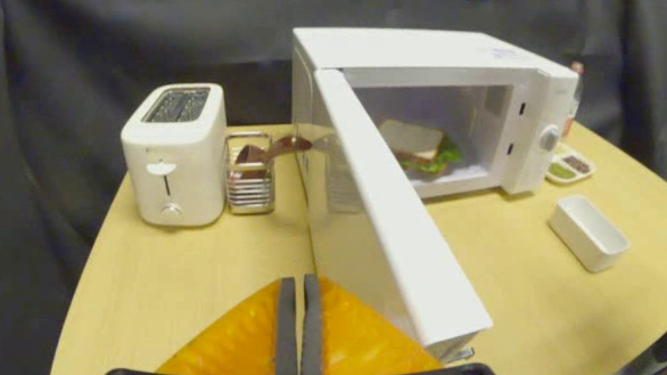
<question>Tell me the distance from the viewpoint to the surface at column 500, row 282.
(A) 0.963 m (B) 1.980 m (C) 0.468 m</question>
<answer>(C)</answer>
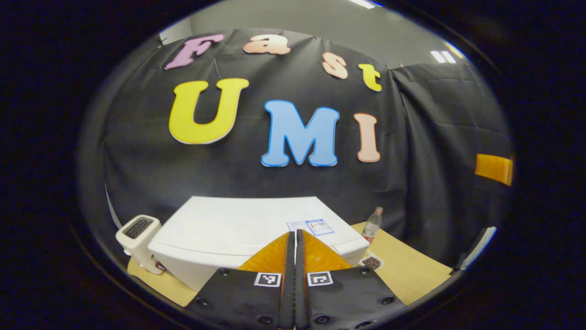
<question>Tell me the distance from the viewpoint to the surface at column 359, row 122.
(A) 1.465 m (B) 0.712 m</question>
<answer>(B)</answer>
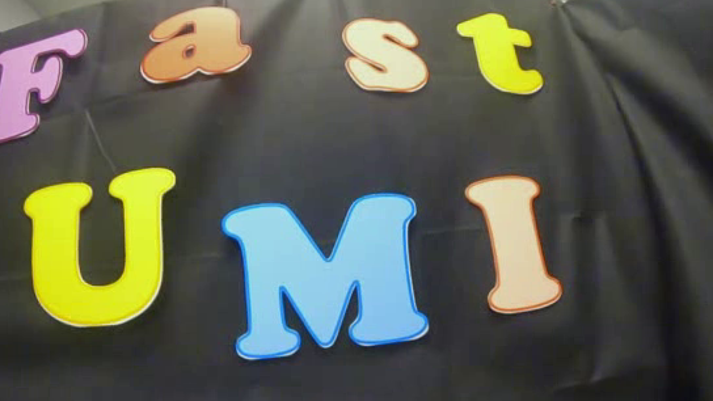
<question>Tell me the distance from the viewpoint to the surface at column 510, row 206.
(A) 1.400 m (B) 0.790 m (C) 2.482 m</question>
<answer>(B)</answer>
